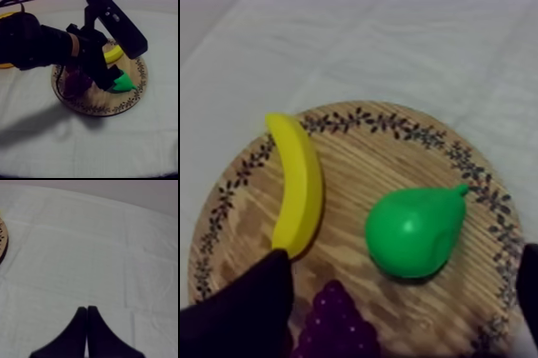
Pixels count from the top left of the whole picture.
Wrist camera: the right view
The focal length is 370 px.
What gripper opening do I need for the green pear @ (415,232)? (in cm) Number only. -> 7.5
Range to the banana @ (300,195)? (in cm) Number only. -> 31.2
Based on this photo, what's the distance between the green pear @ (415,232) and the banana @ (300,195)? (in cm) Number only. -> 11.2
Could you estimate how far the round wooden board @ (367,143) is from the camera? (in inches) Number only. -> 14.1
